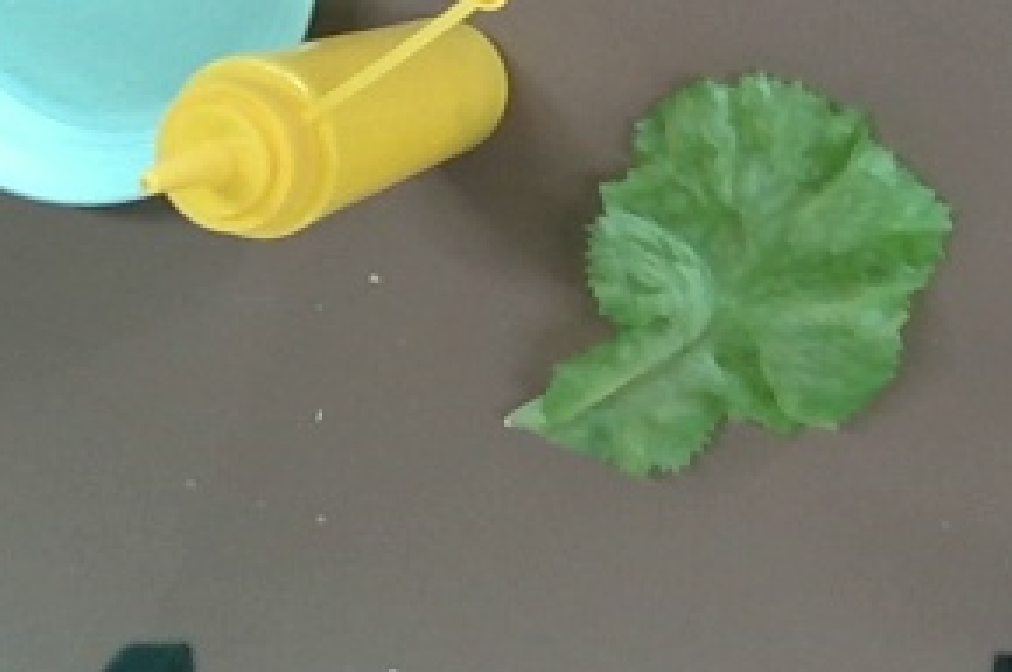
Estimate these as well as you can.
**If a tracker's offset is estimated x minus true x (rightward positive), and it put the estimate on the yellow conical squeeze bottle near (278, 134) when the truth was the green lettuce leaf, is the offset negative or positive?**
Negative

**If the arm is centered on the yellow conical squeeze bottle near (278, 134) and needs to be centered on the green lettuce leaf, does it move right or left in the camera view?**
Right

